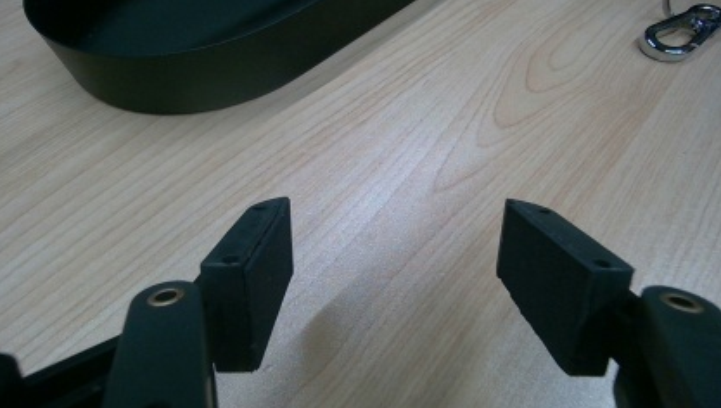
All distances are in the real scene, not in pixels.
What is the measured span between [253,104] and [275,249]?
0.368 ft

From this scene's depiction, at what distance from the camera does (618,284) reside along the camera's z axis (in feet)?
0.22

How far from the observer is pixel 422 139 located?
0.526 feet

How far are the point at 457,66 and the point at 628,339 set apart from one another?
153 mm

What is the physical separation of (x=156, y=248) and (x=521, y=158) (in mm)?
145

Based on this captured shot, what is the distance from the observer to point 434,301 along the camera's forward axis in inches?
4.78

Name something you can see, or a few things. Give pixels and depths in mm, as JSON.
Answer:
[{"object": "clasp", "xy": [682, 31], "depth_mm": 193}]

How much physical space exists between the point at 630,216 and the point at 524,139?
0.05m

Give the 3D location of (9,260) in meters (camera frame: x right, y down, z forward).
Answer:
(-0.128, 0.020, 0.135)

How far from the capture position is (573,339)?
0.07 metres

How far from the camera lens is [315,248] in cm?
13.4

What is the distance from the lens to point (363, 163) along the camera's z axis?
15.4cm

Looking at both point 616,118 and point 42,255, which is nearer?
point 42,255

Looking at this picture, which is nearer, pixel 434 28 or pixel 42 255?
pixel 42 255

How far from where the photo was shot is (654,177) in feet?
0.47

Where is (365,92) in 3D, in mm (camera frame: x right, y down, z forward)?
(2, -53, 178)

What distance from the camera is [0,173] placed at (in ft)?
0.52

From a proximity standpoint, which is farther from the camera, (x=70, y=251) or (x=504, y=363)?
(x=70, y=251)
